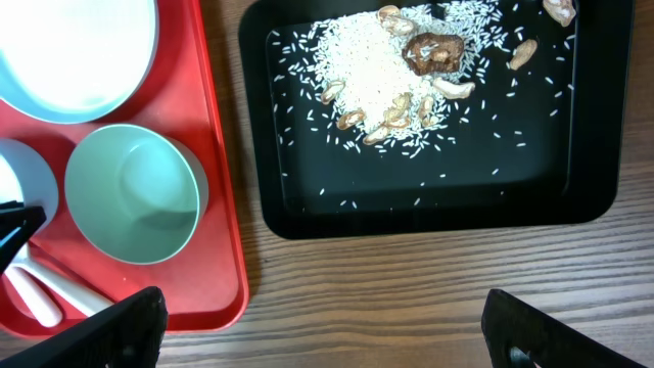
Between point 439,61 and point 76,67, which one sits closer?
point 439,61

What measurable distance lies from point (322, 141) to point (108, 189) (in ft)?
0.672

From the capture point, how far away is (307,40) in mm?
276

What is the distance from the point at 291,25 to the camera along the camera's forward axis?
27.5 cm

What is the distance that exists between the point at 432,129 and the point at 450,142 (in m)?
0.019

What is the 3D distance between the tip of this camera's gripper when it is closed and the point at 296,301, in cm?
25.1

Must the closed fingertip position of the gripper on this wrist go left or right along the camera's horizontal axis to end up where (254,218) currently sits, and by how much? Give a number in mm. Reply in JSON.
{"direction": "left", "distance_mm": 65}

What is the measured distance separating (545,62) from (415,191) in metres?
0.144

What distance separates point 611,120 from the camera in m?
0.235

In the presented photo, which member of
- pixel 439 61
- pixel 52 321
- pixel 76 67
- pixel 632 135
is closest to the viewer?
pixel 439 61

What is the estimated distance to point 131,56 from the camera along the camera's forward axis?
0.291m

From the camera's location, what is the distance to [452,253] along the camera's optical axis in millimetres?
304

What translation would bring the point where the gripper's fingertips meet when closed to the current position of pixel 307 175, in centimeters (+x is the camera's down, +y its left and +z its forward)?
(-4.2, 1.5, 20.5)

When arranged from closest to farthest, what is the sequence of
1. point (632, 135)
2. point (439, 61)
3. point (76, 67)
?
point (439, 61)
point (632, 135)
point (76, 67)

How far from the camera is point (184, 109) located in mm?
299

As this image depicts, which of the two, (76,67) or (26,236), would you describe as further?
(76,67)

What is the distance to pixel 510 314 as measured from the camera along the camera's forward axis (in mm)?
82

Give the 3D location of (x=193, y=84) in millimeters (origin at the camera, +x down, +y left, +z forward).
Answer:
(-88, 116, 294)

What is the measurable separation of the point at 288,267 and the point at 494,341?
9.86 inches

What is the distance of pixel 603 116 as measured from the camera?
24.1cm

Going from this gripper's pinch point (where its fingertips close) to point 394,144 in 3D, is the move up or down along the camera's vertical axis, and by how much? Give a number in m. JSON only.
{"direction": "up", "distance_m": 0.068}

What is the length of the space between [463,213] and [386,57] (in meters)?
0.147

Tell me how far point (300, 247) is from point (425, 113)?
0.166 metres

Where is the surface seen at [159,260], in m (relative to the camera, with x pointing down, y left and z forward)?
(0.065, 0.138, 0.278)

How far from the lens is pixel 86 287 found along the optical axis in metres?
0.347

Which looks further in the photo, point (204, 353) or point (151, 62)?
point (204, 353)

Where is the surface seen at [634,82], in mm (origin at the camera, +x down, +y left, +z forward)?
(-80, -246, 260)
